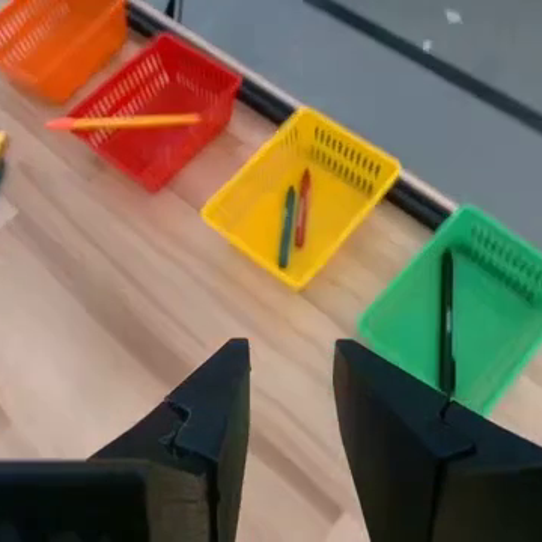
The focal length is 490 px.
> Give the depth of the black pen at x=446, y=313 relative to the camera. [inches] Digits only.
16.9
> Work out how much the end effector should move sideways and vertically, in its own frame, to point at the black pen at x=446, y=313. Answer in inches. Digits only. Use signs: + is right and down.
[+6.4, +5.1]
